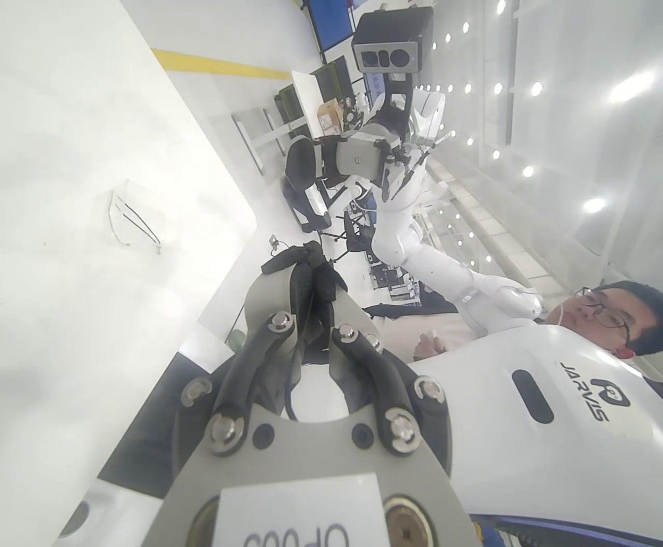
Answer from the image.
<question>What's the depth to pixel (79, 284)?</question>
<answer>About 30.9 cm.</answer>
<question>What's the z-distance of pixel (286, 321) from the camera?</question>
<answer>Maybe 9.2 cm.</answer>
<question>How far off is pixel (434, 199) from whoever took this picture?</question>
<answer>Close to 623.0 cm.</answer>
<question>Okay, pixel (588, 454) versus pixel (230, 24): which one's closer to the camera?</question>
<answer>Pixel (588, 454), by the look of it.</answer>
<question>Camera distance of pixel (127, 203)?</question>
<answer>It's about 38.6 cm away.</answer>
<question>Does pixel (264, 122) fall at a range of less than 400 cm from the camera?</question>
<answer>Yes</answer>
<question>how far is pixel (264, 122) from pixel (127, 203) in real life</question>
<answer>About 248.5 cm apart.</answer>
